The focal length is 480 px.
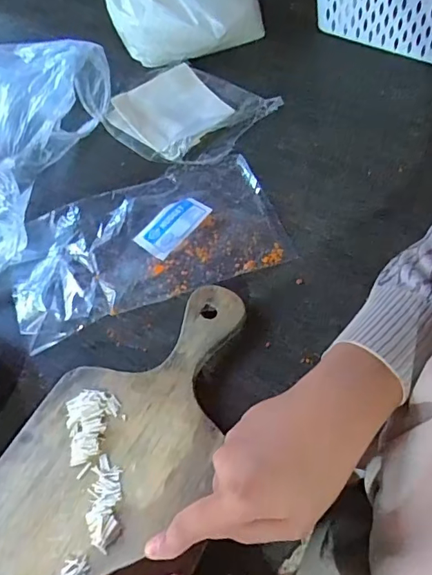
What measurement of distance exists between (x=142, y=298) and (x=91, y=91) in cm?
26.4

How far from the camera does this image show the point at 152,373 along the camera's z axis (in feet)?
1.28

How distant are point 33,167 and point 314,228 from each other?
290mm

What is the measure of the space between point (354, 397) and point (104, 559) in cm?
19.4

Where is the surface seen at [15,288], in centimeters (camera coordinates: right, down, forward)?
(-17.9, 0.0, 45.1)

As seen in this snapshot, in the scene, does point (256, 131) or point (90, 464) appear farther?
point (256, 131)

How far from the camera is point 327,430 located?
0.28 meters

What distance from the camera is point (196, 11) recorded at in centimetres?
54.8

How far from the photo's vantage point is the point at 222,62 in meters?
0.61

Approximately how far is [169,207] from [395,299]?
0.787 ft

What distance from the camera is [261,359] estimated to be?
0.40 metres

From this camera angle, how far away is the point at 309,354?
0.39 m

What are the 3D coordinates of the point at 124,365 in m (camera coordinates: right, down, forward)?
(-0.075, 0.064, 0.413)

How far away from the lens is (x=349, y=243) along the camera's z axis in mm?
444

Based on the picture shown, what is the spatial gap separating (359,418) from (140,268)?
234mm

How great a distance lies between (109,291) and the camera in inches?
16.86

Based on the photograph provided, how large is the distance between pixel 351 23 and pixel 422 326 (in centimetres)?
44.9

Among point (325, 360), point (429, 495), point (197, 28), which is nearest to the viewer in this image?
point (429, 495)

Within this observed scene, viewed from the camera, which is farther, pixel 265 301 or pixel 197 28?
pixel 197 28

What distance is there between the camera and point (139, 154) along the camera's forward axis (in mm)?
521

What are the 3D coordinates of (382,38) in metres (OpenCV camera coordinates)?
(0.206, -0.308, 0.570)

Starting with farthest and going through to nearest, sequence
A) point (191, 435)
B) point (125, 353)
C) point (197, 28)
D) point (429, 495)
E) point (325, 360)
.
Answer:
point (197, 28) > point (125, 353) > point (191, 435) > point (325, 360) > point (429, 495)

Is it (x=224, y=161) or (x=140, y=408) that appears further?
(x=224, y=161)
